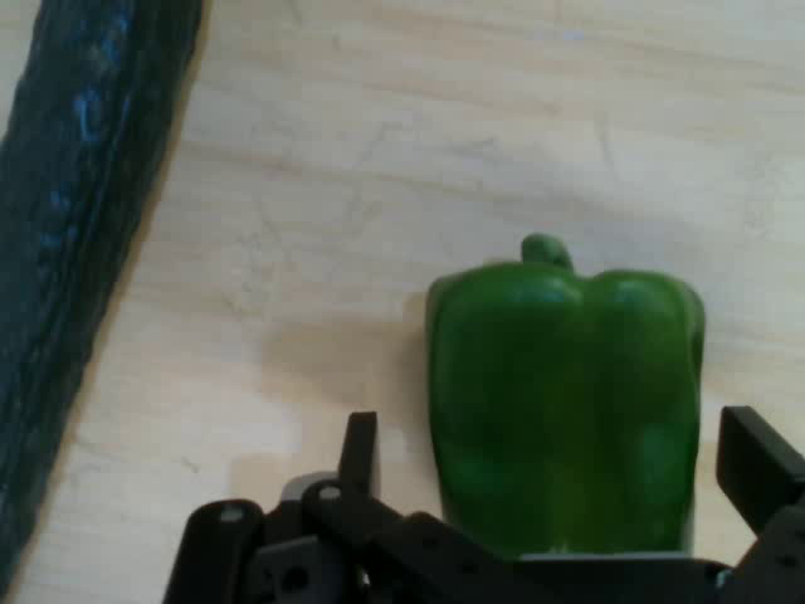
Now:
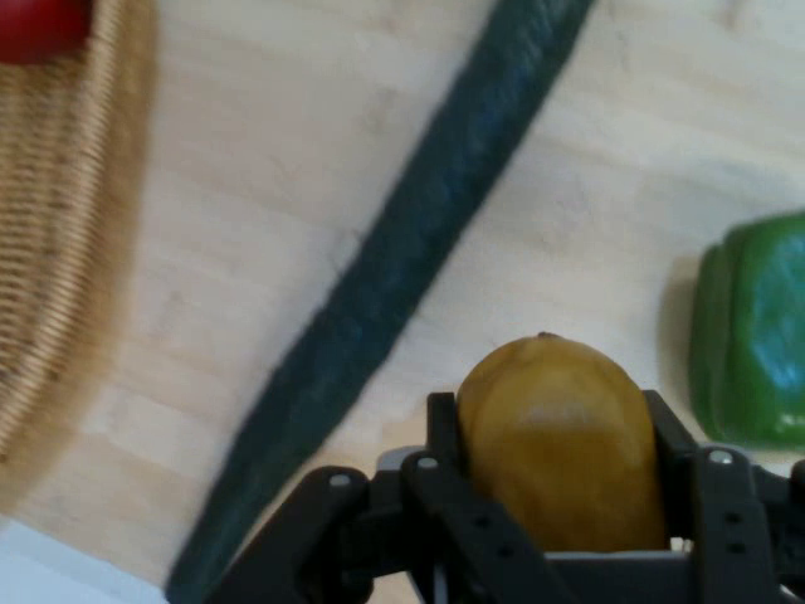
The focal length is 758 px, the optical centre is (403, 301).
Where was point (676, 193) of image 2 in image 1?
[393, 201]
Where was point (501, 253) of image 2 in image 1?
[170, 331]
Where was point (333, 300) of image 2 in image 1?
out of view
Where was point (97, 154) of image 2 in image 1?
out of view
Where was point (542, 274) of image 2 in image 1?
[233, 352]
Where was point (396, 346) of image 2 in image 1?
[51, 491]
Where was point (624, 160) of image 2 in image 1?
[316, 165]
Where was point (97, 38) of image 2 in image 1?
out of view
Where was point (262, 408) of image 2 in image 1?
out of view
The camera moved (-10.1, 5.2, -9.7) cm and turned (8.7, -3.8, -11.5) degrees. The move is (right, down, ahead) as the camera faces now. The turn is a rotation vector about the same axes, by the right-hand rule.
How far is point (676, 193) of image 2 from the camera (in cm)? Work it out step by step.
In image 1: (393, 201)
Lens distortion: small
With the camera's turn undone = (393, 201) rotated by (-8.7, 3.8, 11.5) degrees = (451, 321)
Disparity in x = 451 - 676 = -225 px
Pixels from centre = 451 - 403 = 48 px
Depth = (focal length * move right - pixels from centre * move ahead) / disparity = (758 * (-10.1) - 48 * (-9.7)) / (-225) = (-7655.8 - (-465.6)) / (-225) = -7190.2 / (-225) = 32.0 cm
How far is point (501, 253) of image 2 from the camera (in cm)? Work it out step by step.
In image 1: (170, 331)
Lens distortion: small
With the camera's turn undone = (170, 331) rotated by (-8.7, 3.8, 11.5) degrees = (208, 403)
Disparity in x = 208 - 501 = -293 px
Pixels from centre = 208 - 403 = -195 px
Depth = (focal length * move right - pixels from centre * move ahead) / disparity = (758 * (-10.1) - (-195) * (-9.7)) / (-293) = (-7655.8 - 1891.5) / (-293) = -9547.3 / (-293) = 32.6 cm
